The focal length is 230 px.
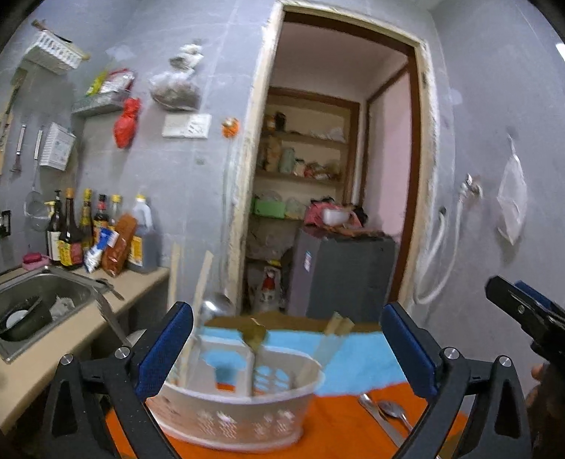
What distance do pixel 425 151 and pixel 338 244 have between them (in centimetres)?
62.9

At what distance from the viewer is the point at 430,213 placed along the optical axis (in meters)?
0.779

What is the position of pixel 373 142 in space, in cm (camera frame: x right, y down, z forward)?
(74.7, -72.7, 168.3)

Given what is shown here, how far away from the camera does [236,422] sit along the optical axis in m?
0.150

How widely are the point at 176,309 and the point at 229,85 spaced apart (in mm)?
810

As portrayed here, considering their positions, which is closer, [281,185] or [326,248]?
[326,248]

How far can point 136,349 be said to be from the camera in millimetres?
65

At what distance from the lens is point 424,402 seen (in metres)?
0.240

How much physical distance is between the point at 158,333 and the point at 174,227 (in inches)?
28.38

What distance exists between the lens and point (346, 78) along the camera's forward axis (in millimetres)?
1801

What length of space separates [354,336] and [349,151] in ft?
6.048

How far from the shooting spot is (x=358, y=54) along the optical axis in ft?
4.525

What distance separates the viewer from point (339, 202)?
6.717ft

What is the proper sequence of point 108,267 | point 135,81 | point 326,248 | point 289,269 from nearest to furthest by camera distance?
1. point 108,267
2. point 135,81
3. point 326,248
4. point 289,269

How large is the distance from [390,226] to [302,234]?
569 mm

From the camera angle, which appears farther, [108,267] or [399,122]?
[399,122]

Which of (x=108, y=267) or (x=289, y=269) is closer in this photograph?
(x=108, y=267)

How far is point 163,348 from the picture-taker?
0.241ft

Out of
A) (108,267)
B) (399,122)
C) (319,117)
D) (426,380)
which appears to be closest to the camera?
(426,380)

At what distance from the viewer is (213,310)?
9.27 inches

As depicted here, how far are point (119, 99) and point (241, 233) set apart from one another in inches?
27.81

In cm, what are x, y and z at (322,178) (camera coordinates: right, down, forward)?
(36.5, -46.8, 204.1)

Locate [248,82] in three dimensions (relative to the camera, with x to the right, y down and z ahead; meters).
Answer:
(-0.119, -0.521, 0.681)
